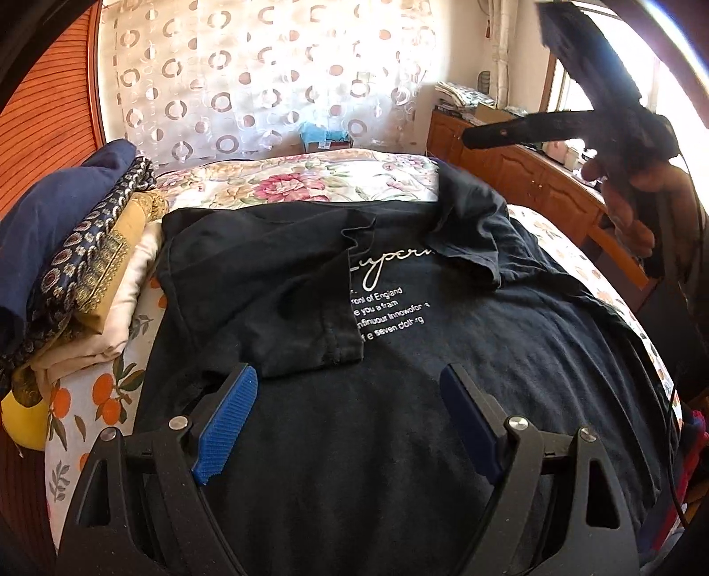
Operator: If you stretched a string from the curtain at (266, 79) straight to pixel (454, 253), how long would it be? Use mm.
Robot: 1816 mm
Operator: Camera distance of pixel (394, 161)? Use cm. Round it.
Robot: 119 cm
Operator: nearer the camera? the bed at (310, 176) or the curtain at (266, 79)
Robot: The bed
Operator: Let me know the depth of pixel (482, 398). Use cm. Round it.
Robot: 8 cm
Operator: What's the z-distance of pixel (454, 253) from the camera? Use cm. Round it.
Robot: 26 cm
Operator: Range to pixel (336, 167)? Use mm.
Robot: 1050 mm
